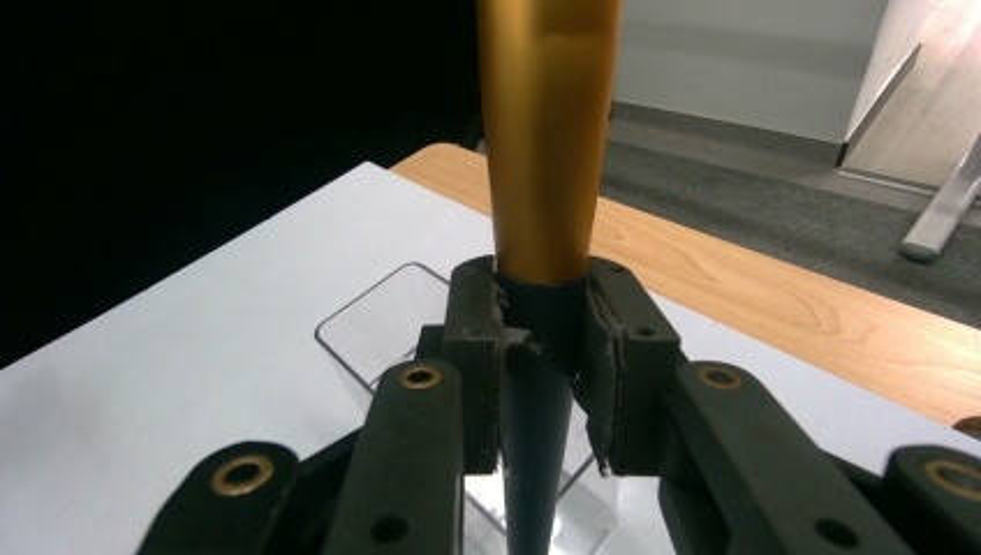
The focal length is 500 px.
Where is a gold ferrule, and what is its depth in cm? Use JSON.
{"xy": [547, 38], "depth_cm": 6.9}
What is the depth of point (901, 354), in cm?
30.3
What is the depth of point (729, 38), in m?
1.472
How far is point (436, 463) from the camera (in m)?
0.056
